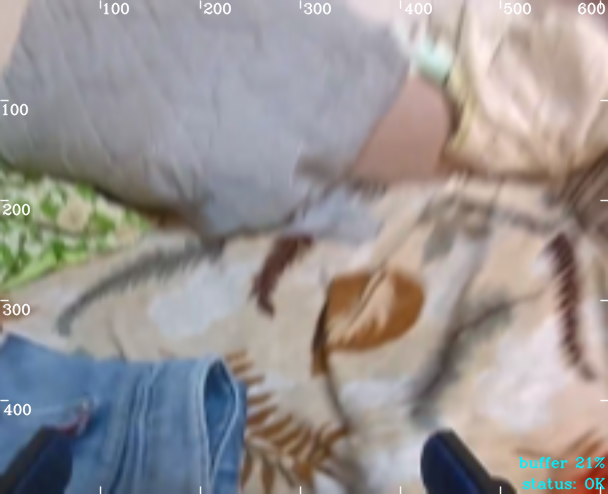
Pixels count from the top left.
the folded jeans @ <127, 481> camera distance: 0.20 m.
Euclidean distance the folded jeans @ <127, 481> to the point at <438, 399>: 0.22 m.
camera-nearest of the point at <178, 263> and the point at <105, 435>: The point at <105, 435>.
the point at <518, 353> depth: 0.34 m.
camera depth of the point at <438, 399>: 0.28 m.
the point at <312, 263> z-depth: 0.46 m.
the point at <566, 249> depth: 0.45 m.
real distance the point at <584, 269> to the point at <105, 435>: 0.52 m.
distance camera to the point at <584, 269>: 0.43 m.
